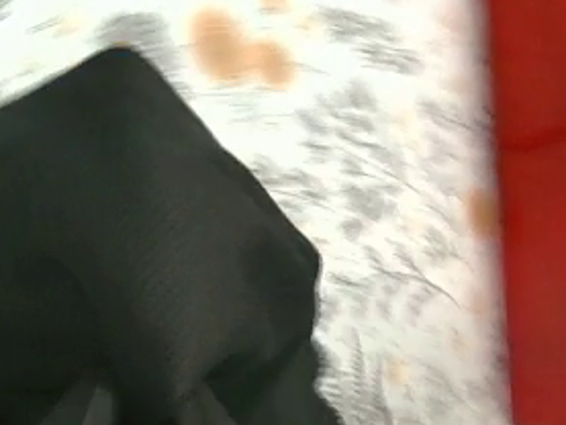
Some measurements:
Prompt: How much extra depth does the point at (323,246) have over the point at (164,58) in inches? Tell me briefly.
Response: 2.7 in.

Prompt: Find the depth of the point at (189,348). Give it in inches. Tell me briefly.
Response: Close to 5.4 in.

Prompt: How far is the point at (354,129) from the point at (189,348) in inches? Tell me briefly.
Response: About 14.6 in, straight-line.

